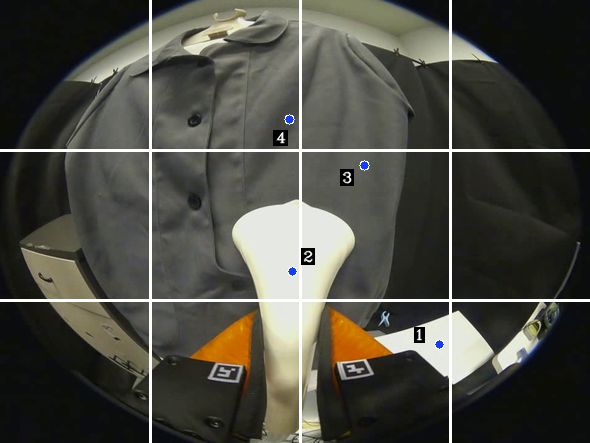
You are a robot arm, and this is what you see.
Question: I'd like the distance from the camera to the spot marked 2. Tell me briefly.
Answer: Approximately 0.134 m.

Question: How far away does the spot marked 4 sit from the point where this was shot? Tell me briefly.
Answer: I'd estimate 0.178 m.

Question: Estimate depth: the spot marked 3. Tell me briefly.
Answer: The depth is 0.180 m.

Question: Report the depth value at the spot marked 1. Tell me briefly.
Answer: Around 0.379 m.

